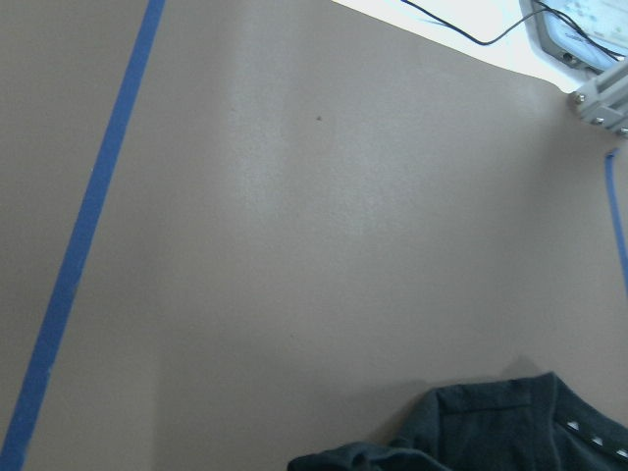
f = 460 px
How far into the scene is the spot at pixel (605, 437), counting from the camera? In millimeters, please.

302 mm or so.

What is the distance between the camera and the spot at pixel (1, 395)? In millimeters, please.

It's 199 mm away.

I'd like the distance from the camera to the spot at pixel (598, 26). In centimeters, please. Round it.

Approximately 65 cm.

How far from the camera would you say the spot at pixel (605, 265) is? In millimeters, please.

Roughly 363 mm.

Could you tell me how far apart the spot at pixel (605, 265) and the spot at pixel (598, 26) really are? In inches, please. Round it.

The distance is about 18 in.

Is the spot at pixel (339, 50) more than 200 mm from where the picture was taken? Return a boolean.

True

